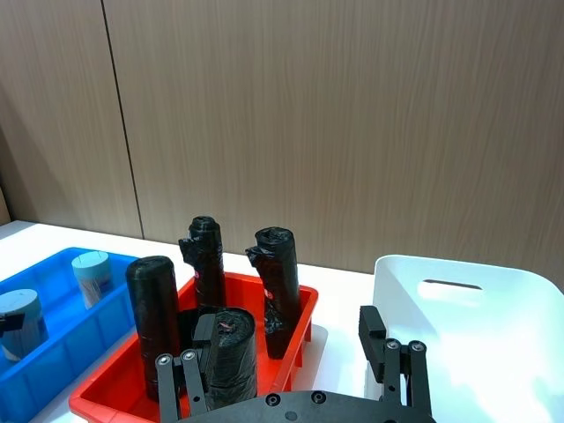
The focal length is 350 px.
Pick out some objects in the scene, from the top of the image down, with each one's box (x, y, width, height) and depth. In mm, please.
- black plastic bag roll: [179, 216, 47, 91], 431 mm
- black plastic bag roll: [246, 227, 55, 132], 383 mm
- blue plastic bin: [0, 248, 137, 175], 397 mm
- blue-lidded container: [71, 251, 42, 57], 486 mm
- black plastic bag roll: [126, 256, 55, 144], 325 mm
- white plastic bin: [374, 256, 190, 167], 432 mm
- red plastic bin: [69, 273, 249, 150], 343 mm
- blue-lidded container: [0, 289, 48, 72], 401 mm
- black plastic bag roll: [206, 308, 51, 102], 242 mm

